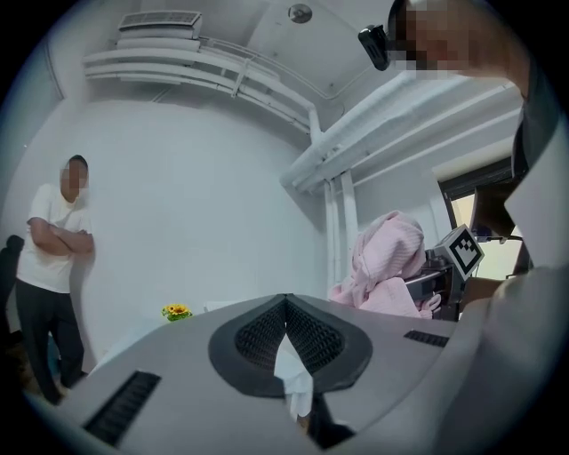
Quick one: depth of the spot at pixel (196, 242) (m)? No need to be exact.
0.79 m
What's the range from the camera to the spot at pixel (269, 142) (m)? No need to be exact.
1.34 m
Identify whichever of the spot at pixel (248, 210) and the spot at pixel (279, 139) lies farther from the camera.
The spot at pixel (279, 139)
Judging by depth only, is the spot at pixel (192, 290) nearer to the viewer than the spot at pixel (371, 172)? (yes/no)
Yes
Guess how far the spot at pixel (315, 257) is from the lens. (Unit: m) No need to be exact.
1.33 m
